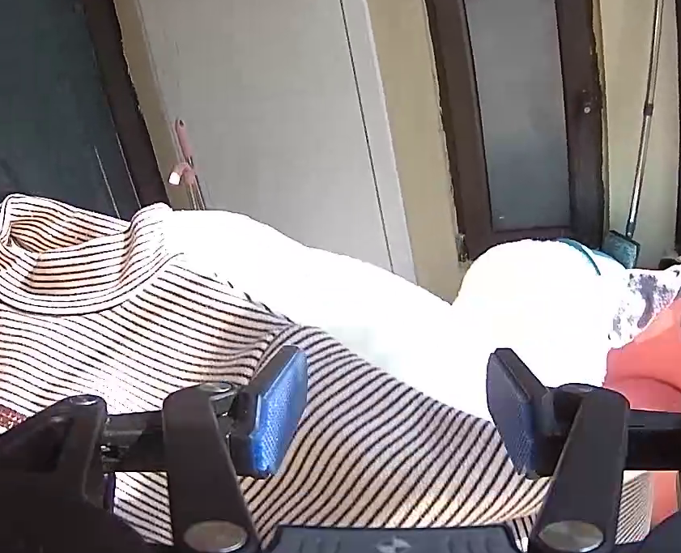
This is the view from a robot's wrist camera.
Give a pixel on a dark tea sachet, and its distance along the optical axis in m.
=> I can't see the dark tea sachet here.
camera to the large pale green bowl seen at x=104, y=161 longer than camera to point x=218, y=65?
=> I don't see the large pale green bowl anywhere in the frame.
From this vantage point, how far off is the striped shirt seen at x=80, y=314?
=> It's 0.26 m away.
